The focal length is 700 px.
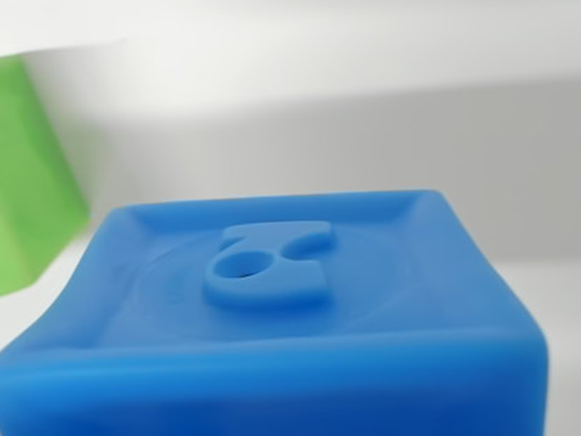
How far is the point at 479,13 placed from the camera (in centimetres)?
20.7

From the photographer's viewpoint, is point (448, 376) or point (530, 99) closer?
point (448, 376)

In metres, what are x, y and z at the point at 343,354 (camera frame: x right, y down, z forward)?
(0.005, 0.014, 0.071)

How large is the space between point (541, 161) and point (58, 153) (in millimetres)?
150

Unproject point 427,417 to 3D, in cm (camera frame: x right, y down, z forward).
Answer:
(1.4, 2.1, 7.3)

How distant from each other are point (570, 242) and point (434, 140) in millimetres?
56

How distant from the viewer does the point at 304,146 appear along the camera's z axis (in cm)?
21.9

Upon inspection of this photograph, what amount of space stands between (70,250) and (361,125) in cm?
10.1

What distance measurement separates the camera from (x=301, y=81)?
0.698 feet

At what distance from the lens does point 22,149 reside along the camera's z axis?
194 mm

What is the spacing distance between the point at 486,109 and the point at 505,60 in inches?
0.60

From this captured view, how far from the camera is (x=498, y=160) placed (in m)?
0.220

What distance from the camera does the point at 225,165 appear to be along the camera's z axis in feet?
0.724

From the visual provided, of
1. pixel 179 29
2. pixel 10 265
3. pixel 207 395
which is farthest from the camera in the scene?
pixel 179 29

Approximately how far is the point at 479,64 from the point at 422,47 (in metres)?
0.018

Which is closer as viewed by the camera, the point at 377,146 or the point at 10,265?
the point at 10,265

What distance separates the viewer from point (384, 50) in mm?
210

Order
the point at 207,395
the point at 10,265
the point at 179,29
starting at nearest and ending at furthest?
1. the point at 207,395
2. the point at 10,265
3. the point at 179,29

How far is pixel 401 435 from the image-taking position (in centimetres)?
7.4

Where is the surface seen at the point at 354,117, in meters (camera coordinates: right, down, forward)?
(0.020, -0.031, 0.216)

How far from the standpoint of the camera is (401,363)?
0.071m

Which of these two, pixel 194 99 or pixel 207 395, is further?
pixel 194 99

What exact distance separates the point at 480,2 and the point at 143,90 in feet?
0.340
